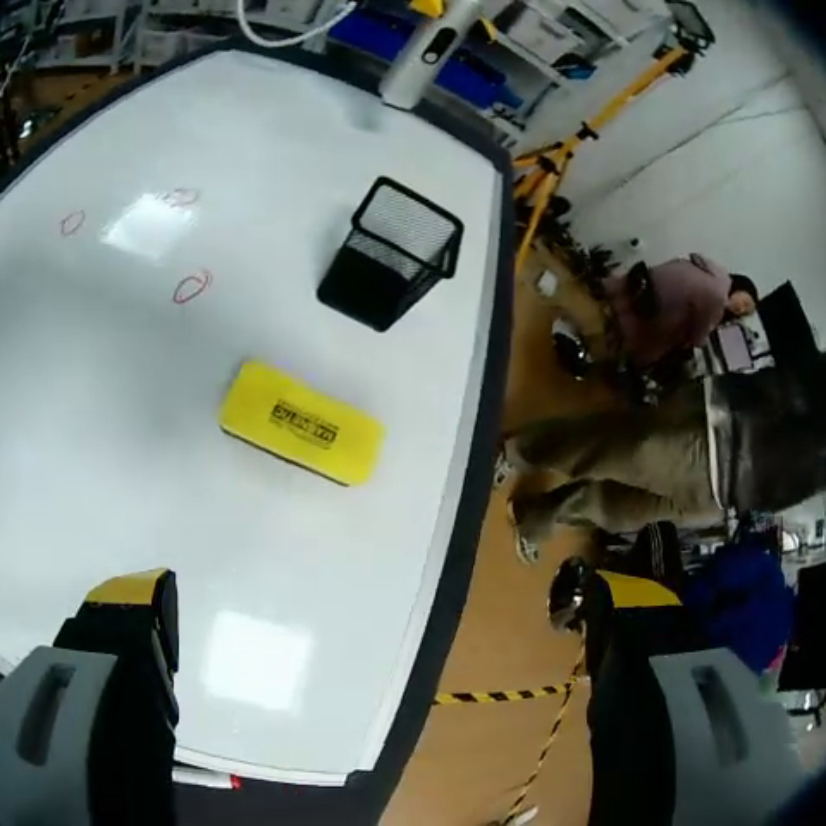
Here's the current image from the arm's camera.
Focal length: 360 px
Based on the image, is the yellow eraser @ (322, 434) more than 9.8 centimeters across? Return JSON.
Answer:
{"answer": false}
To bring the yellow eraser to the whiteboard @ (110, 339), is the motion to the right or to the left in the image? Return JSON.
Answer:
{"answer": "left"}
